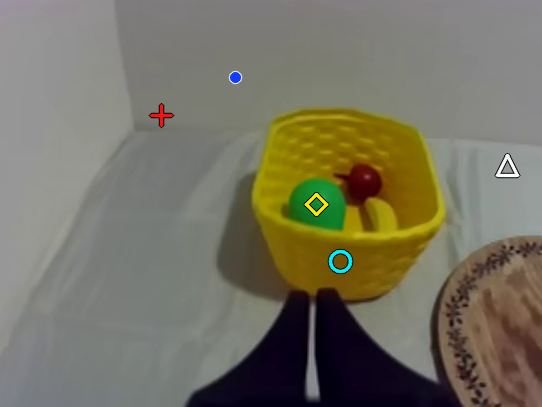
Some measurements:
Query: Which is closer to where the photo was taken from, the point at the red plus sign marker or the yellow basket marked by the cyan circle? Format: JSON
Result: {"result": "yellow basket marked by the cyan circle"}
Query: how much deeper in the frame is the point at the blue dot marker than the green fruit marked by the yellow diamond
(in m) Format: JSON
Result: {"result_m": 0.209}
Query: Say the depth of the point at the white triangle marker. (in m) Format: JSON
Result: {"result_m": 0.625}
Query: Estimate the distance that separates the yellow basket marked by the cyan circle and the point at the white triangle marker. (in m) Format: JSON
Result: {"result_m": 0.428}
